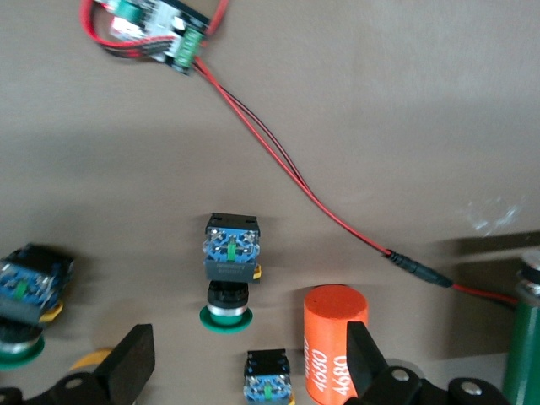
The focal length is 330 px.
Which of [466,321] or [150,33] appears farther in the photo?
[466,321]

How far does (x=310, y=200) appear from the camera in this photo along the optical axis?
23.6 cm

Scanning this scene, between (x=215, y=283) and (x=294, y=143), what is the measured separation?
4.30 inches

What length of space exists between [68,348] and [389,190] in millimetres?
281

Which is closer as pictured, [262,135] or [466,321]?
[262,135]

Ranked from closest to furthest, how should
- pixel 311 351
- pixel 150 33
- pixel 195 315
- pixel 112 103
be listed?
pixel 150 33
pixel 112 103
pixel 311 351
pixel 195 315

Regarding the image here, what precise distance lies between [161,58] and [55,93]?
0.239ft

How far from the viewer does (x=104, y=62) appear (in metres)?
0.200

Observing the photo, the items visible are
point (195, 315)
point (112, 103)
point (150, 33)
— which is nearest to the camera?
point (150, 33)

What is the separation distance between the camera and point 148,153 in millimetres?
218

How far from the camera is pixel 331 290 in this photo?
0.251 m

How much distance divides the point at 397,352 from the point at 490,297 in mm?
89

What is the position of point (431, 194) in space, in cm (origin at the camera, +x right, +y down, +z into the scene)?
(11.7, -0.9, 24.0)

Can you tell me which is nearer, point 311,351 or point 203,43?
point 203,43

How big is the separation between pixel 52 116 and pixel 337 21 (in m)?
0.189

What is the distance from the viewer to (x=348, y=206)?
239 mm

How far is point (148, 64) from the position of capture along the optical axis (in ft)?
0.662

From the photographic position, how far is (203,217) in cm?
23.5

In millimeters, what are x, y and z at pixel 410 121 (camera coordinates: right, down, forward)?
(94, -58, 223)

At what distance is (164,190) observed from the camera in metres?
0.227

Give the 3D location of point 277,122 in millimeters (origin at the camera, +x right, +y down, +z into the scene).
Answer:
(3, -56, 218)

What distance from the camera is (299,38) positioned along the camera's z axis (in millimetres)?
203

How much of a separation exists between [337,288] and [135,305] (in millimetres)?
157
